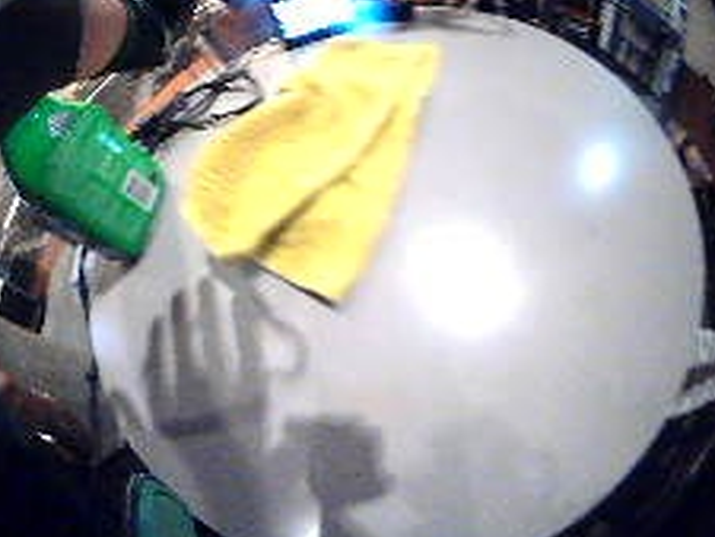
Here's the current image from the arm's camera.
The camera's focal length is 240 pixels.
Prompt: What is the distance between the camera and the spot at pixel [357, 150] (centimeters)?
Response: 16.2 centimeters or so.

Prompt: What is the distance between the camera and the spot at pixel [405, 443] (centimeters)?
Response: 10.4 centimeters or so.

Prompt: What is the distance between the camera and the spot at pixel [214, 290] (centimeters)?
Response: 15.7 centimeters or so.

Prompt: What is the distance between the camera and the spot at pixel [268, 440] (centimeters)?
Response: 11.5 centimeters or so.

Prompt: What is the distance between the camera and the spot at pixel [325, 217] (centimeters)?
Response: 15.1 centimeters or so.

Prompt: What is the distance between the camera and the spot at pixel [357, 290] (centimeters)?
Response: 14.0 centimeters or so.

